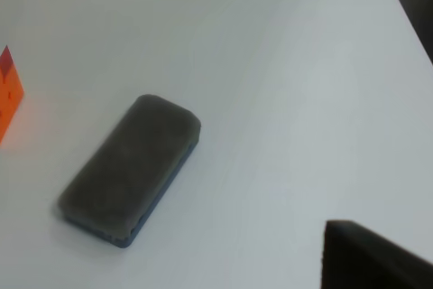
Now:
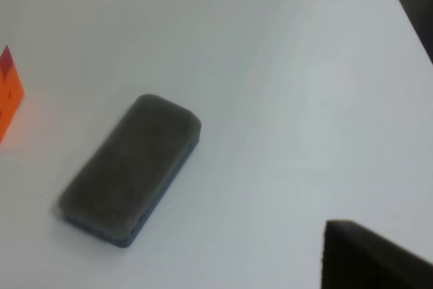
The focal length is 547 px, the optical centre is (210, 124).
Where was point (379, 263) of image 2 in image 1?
on the gripper
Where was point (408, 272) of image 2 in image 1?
on the gripper
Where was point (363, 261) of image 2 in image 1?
on the gripper
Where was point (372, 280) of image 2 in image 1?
on the gripper
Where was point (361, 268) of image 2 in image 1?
on the gripper
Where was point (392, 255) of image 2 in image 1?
on the gripper
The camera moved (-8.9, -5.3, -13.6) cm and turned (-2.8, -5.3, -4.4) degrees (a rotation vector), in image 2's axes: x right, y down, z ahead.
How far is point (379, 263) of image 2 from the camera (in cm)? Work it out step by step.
Match in image 1: it moves with the camera, so can't triangulate
Depth by eye ≈ 9.7 cm
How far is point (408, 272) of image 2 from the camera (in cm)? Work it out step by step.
Match in image 1: it moves with the camera, so can't triangulate
Depth by eye ≈ 9.3 cm
